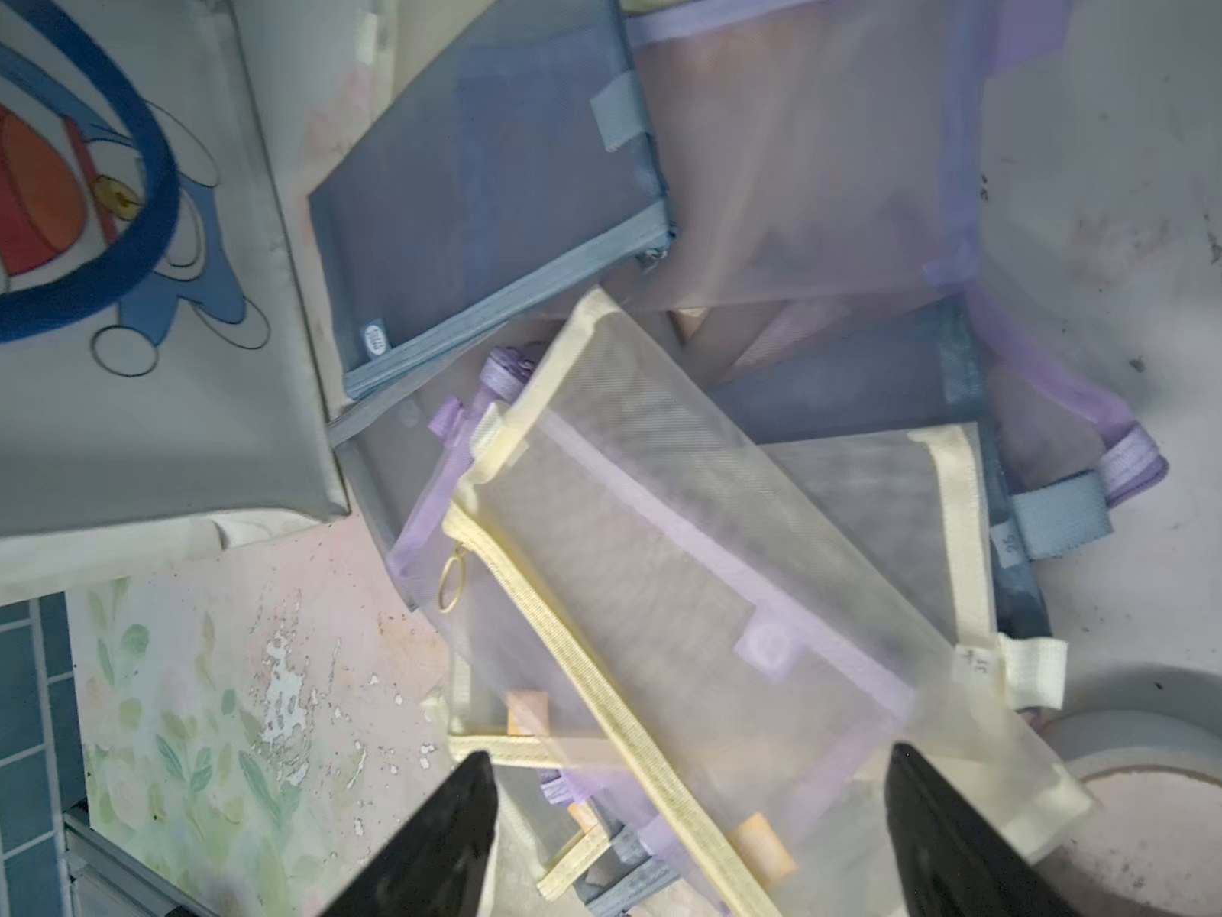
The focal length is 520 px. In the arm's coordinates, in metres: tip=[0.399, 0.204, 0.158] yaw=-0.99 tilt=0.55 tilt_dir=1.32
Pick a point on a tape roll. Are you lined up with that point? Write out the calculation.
Tape roll: pixel (1131, 750)
Going straight down, the gripper lands at: (780, 614)
Error right in the image ≈ 0.109 m
Error up in the image ≈ -0.037 m
Image right, in the arm's axes = (cos(yaw), sin(yaw)) = (cos(-0.99), sin(-0.99)) = (0.549, -0.836)
Image up, in the arm's axes = (-sin(yaw), cos(yaw)) = (0.836, 0.549)
Move = error right × image right + error up × image up = 0.109 × (0.549, -0.836) + (-0.037) × (0.836, 0.549) = (0.029, -0.111) m
New position = tip + move = (0.399, 0.204) + (0.029, -0.111) = (0.428, 0.093) m
Length of the move = √(0.029² + (-0.111)²) = 0.115 m
Lined up (within 0.02 m)? 0.115 ≥ 0.02, so no
